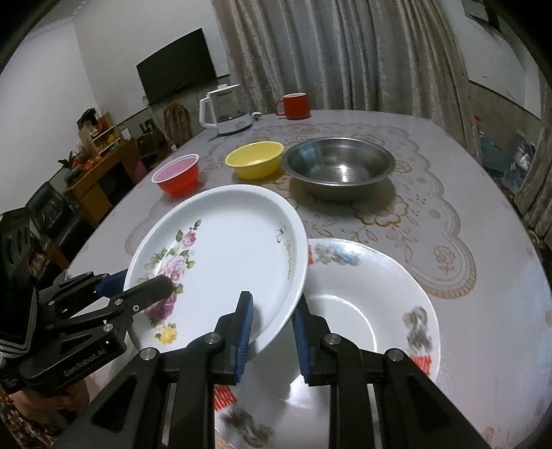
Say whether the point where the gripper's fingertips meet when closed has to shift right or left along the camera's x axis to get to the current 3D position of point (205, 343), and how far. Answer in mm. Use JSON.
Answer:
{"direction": "left", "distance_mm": 27}

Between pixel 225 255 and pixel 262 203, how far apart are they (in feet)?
0.16

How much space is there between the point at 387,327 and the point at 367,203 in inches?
7.69

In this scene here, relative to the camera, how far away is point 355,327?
0.16 meters

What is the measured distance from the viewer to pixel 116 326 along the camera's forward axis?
0.10m

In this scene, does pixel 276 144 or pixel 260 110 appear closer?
pixel 276 144

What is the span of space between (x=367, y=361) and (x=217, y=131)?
0.77 metres

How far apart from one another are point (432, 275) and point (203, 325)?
23.6cm

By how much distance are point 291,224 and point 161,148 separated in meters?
2.75

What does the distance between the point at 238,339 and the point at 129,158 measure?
126.87 inches

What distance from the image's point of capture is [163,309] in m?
0.15

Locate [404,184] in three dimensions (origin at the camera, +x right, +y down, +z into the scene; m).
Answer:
(0.227, -0.097, 0.303)

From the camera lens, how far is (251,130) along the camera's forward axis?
636 millimetres

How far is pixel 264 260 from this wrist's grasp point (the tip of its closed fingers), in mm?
31

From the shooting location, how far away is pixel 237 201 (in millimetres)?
175

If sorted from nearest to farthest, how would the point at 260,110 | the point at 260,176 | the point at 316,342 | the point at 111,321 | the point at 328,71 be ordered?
the point at 316,342 → the point at 111,321 → the point at 260,176 → the point at 328,71 → the point at 260,110

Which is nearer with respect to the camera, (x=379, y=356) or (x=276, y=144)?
(x=379, y=356)

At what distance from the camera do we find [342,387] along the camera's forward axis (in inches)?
2.06

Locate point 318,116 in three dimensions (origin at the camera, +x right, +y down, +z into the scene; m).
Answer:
(0.164, -0.440, 0.641)

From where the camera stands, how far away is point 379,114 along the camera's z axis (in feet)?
1.95

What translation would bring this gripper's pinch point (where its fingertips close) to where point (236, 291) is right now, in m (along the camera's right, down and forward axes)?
(-0.025, -0.001, 0.016)

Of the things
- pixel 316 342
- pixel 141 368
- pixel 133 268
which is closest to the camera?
pixel 141 368

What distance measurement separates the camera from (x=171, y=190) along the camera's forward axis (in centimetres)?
39.8

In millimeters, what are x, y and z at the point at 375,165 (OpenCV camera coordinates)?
(165, -120, 293)

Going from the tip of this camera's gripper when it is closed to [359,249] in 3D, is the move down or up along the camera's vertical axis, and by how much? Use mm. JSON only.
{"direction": "up", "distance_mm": 29}

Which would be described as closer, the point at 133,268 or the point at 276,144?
the point at 133,268

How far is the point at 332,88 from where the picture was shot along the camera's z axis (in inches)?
54.61
